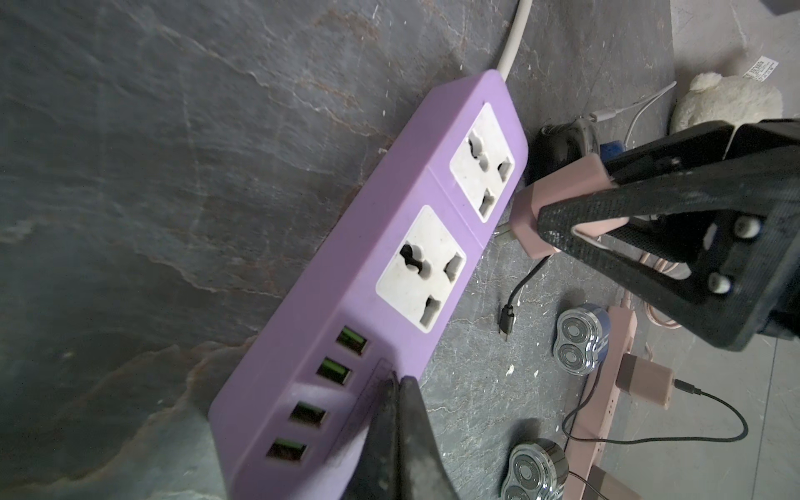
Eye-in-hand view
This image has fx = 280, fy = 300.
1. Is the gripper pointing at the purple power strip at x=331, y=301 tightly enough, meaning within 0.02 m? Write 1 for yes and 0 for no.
0
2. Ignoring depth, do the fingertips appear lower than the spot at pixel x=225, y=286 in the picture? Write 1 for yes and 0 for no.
1
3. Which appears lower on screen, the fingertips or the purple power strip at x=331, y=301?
the fingertips
